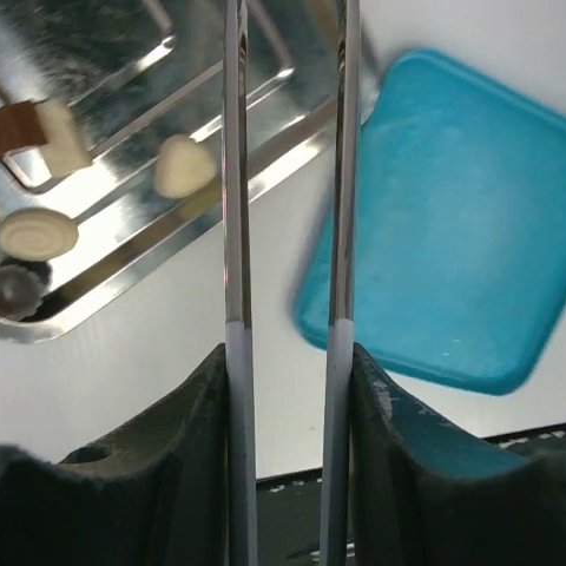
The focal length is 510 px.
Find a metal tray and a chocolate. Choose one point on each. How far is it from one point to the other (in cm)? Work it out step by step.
Metal tray: pixel (120, 56), depth ≈ 25.2 cm
Chocolate: pixel (6, 130), depth ≈ 22.5 cm
Offset in the image plane ≈ 6.1 cm
Depth offset = 25.2 − 22.5 = 2.7 cm
Total distance = √(offset in the image plane² + depth offset²) = √(6.1² + 2.7²) = 6.7 cm
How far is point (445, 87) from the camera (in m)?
0.29
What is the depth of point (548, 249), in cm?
34.4
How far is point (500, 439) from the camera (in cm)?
38.9
